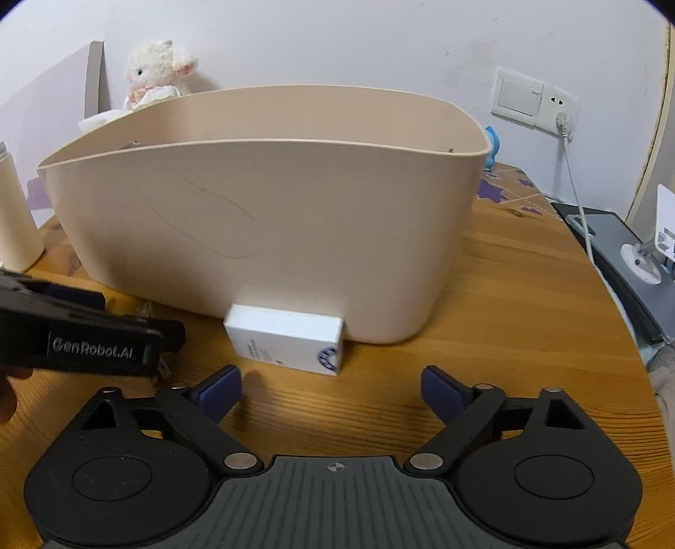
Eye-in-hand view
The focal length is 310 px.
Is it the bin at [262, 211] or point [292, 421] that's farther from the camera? point [292, 421]
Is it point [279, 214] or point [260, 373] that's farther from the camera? point [260, 373]
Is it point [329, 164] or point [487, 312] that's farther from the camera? point [487, 312]
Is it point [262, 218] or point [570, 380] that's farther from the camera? point [570, 380]
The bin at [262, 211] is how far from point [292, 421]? about 3.9 inches
